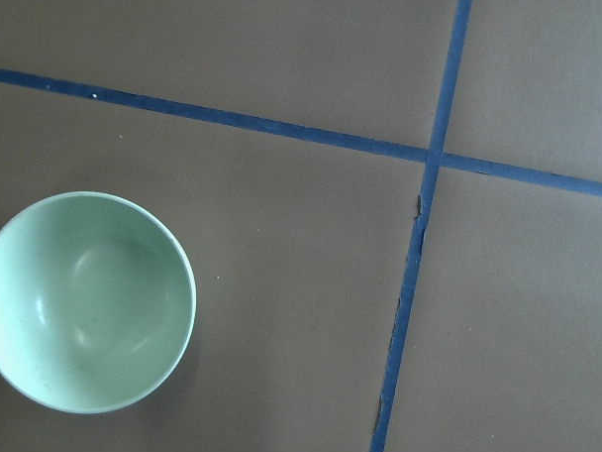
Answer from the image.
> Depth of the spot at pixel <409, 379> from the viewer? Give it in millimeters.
331 mm
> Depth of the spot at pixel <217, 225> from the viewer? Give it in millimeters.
333 mm
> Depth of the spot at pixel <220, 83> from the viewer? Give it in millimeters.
332 mm
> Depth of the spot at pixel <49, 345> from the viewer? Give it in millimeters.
309 mm
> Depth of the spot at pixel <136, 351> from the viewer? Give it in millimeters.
315 mm
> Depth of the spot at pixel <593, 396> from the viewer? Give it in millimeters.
330 mm
